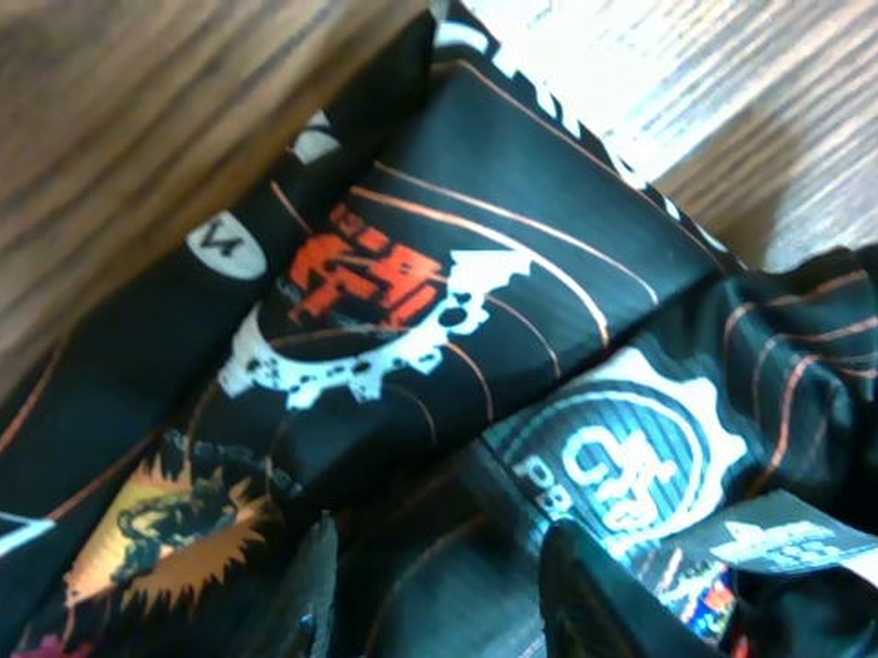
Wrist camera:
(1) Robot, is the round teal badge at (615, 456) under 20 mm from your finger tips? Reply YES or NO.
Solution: NO.
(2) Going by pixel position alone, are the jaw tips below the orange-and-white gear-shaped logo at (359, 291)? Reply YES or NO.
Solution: YES.
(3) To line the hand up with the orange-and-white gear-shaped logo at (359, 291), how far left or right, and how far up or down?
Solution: 10 mm to the left; 41 mm up.
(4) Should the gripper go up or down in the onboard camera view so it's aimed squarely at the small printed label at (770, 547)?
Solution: Down.
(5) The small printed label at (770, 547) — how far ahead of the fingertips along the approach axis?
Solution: 12 mm.
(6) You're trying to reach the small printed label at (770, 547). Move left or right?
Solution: Right.
